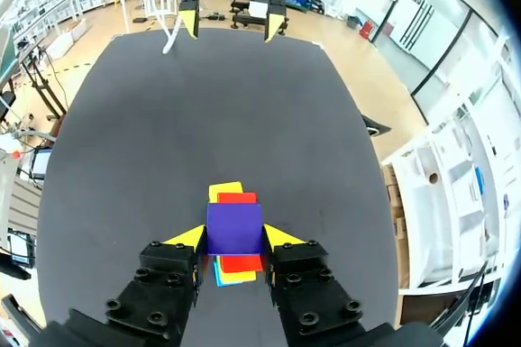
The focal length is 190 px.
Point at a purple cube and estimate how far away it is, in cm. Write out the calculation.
Position in the image: (233, 223)
Opposite edges: (206, 228), (261, 228)
Size in pixels = 261 - 206 = 55 px
Actual size ≈ 3.8 cm
Distance = focal length · actual size / size in pixels = 190 · 3.8 / 55 = 13.1 cm
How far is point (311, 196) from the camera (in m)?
0.280
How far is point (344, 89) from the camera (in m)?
0.426
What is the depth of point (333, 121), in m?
0.361
